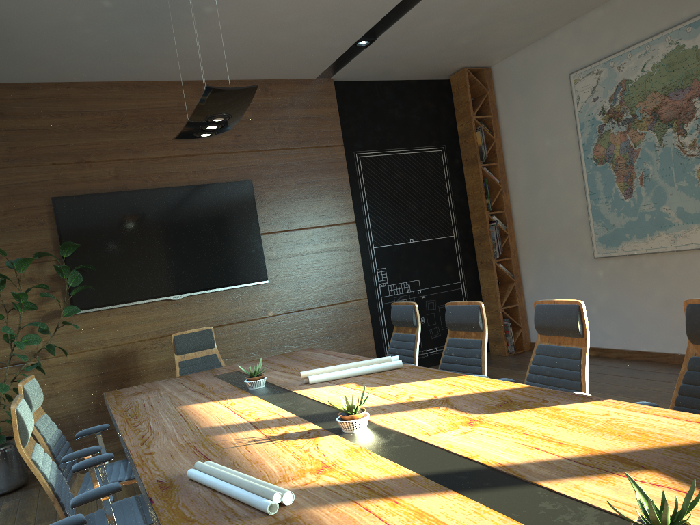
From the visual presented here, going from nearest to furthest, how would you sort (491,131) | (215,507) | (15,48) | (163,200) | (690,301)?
(215,507), (690,301), (15,48), (163,200), (491,131)

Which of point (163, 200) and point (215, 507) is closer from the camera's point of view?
point (215, 507)

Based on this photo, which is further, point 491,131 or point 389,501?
point 491,131

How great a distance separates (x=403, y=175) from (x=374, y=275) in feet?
4.48

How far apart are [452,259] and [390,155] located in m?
1.60

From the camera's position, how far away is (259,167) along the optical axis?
6.85m

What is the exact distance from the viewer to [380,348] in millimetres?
7560

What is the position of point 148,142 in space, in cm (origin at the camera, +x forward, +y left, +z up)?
(634, 211, 155)

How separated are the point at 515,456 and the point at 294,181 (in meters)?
5.46

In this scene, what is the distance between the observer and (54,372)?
5913mm

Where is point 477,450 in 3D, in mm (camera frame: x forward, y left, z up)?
(2128, -448, -563)

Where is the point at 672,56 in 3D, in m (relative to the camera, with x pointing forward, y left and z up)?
(5.60, -2.98, 2.17)

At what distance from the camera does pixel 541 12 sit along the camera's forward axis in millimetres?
6155

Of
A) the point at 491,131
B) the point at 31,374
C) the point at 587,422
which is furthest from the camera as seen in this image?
the point at 491,131

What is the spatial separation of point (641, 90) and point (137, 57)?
487 cm

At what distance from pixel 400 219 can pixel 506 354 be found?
2.20 m

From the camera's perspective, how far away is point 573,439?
82.1 inches

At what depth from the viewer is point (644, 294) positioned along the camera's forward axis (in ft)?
20.7

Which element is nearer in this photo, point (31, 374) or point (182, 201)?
point (31, 374)

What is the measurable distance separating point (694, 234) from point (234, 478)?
5.25 meters

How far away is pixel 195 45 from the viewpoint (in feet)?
18.4

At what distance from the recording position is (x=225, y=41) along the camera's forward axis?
18.4 feet

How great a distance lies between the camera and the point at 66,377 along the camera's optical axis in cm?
596
